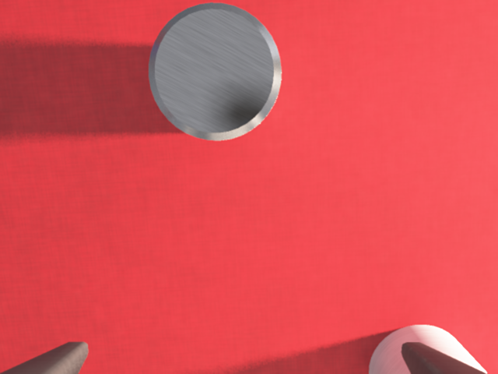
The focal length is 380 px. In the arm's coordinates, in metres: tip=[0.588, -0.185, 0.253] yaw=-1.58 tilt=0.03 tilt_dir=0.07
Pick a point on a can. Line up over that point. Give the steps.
Can: at (215, 71)
Spot straight below the gripper: (246, 200)
Gap right in the picture ~ -0.015 m
Gap up in the picture ~ 0.091 m
Picture right, in the arm's axes = (cos(yaw), sin(yaw)) = (cos(-1.58), sin(-1.58)) = (-0.009, -1.000)
Picture up, in the arm's axes = (-sin(yaw), cos(yaw)) = (1.000, -0.009)
Move = gap right * picture right + gap up * picture up = -0.015 * (-0.009, -1.000) + 0.091 * (1.000, -0.009) = (0.091, 0.014) m
Goal = tip + move = (0.588, -0.185) + (0.091, 0.014) = (0.679, -0.171) m
Length of the move = sqrt(0.091**2 + 0.014**2) = 0.092 m
Lined up already (within 0.02 m)? 0.092 >= 0.02, so no
